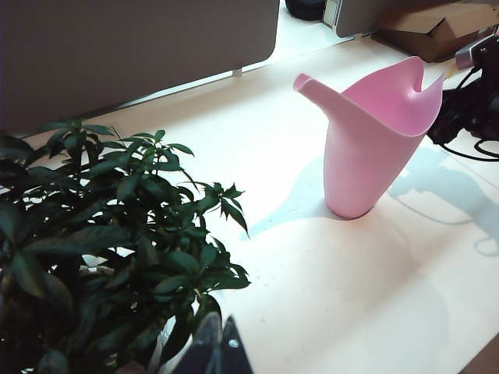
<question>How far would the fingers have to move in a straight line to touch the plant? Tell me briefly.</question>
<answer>Straight-line range from the fingertips to the plant: 9.4 centimeters.</answer>
